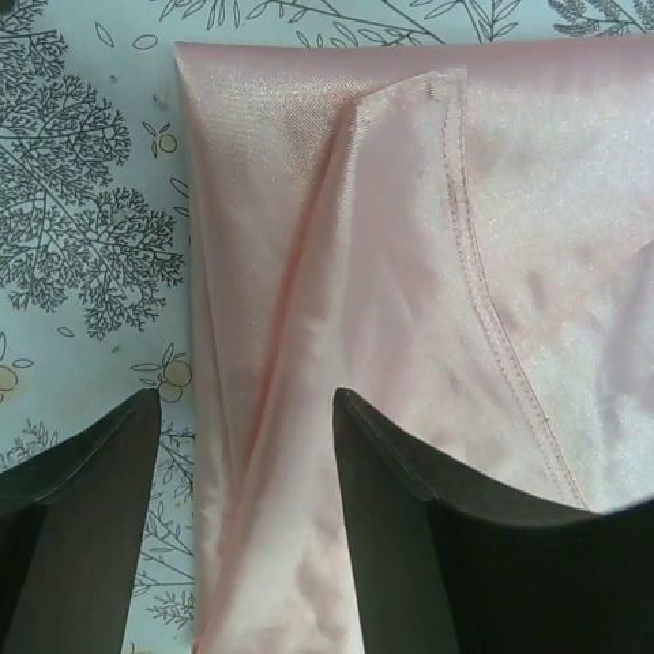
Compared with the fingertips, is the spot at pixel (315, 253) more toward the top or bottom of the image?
top
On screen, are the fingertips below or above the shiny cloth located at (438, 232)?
below
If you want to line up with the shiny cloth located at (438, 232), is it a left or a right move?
right
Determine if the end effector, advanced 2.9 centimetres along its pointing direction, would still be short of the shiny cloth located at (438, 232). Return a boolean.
true
